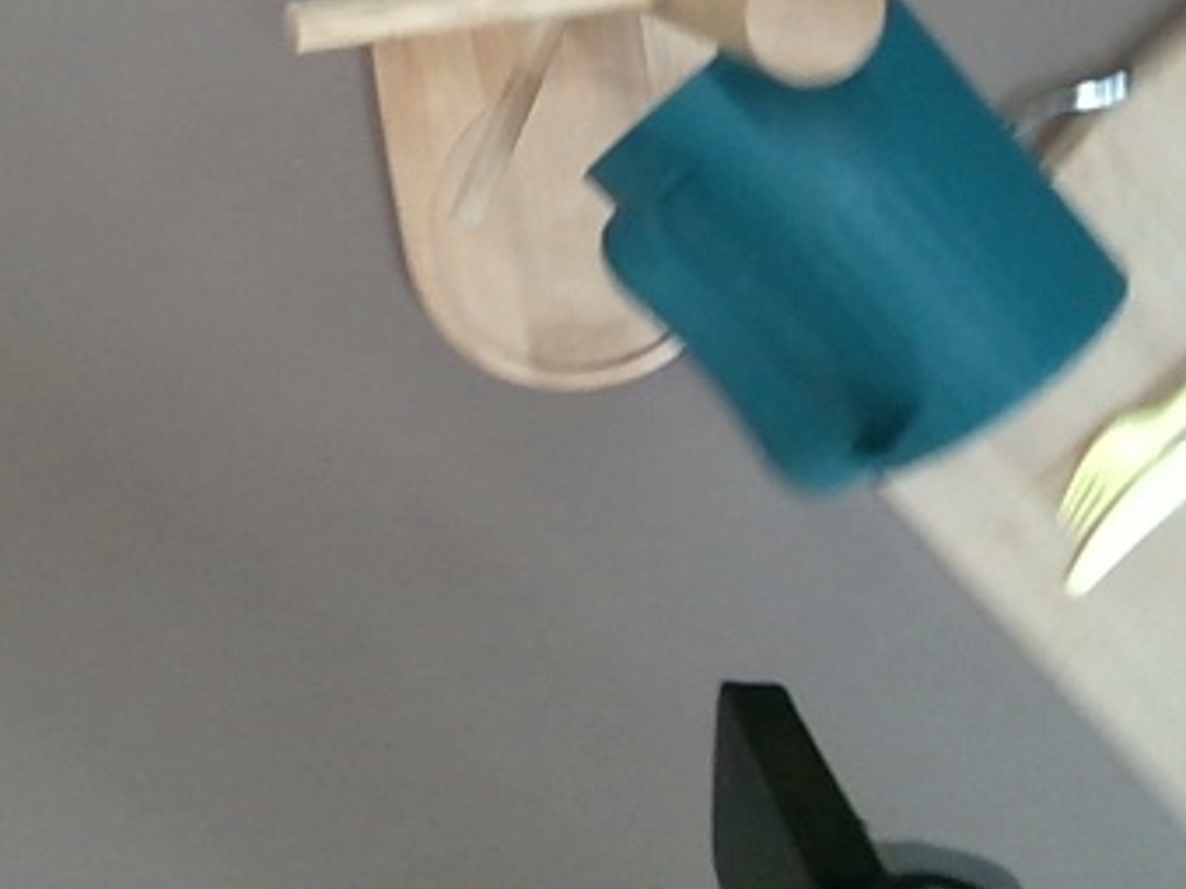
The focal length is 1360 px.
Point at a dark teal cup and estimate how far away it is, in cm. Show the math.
Location: (851, 246)
Edges: (701, 70), (993, 418)
Apparent size = sqrt((993 - 701)^2 + (418 - 70)^2) = 454 px
Real size ≈ 9.2 cm
Depth = focal length * real size / apparent size = 1360 * 9.2 / 454 = 27.6 cm
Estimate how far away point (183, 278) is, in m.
0.529
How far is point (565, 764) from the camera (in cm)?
60.4
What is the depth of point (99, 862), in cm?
60.0
